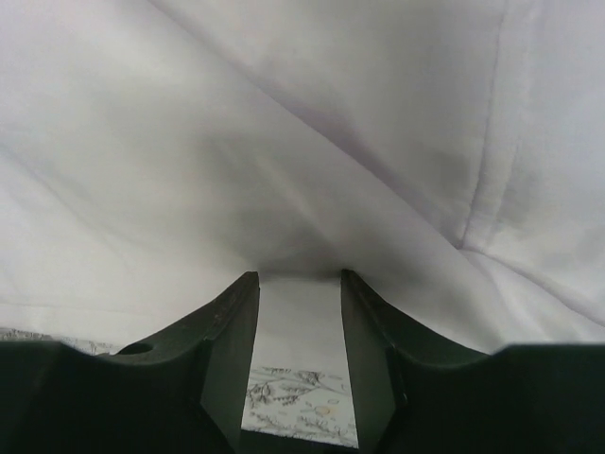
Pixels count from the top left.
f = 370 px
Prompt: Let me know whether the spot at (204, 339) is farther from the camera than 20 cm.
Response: No.

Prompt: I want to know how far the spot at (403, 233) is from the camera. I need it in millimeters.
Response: Maybe 130 mm.

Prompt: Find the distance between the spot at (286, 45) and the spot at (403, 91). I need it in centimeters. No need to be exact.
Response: Estimated: 3 cm.

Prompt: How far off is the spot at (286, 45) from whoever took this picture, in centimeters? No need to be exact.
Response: Somewhere near 10 cm.

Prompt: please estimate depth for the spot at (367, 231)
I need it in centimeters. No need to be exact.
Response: 13 cm, roughly.

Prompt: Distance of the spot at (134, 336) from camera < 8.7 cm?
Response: No.

